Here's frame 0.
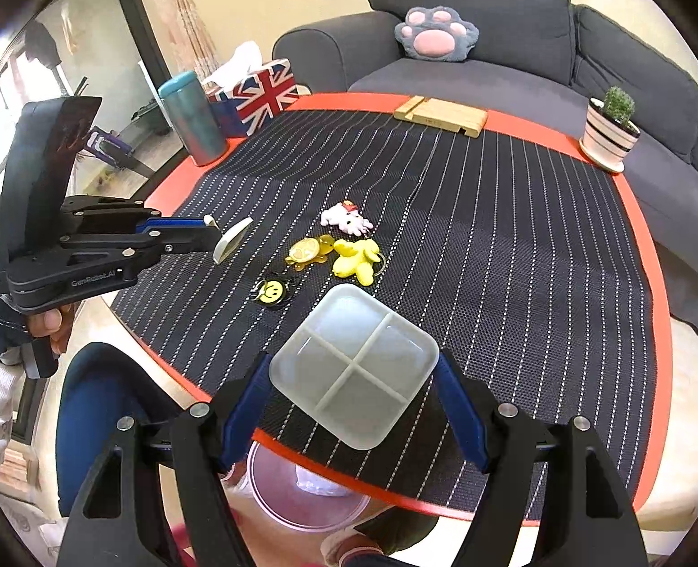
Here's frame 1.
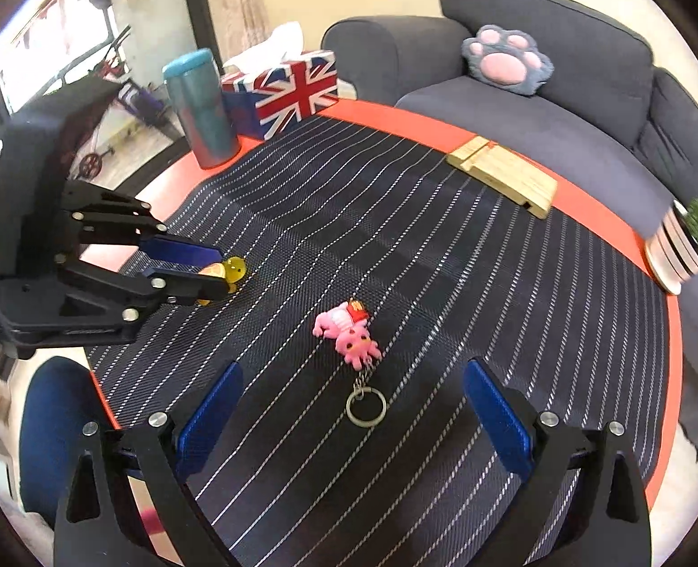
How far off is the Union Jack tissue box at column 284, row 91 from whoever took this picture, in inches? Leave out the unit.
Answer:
12.0
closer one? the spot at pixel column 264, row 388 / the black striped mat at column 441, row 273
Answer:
spot at pixel column 264, row 388
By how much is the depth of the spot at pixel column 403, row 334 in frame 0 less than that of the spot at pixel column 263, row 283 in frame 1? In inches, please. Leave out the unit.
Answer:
3.8
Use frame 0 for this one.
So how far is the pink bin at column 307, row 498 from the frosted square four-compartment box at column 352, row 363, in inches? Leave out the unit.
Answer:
21.1
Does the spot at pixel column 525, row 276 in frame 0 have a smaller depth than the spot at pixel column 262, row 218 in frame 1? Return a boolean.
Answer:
True
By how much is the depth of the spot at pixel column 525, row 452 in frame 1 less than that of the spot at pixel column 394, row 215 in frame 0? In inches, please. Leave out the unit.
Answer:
7.4
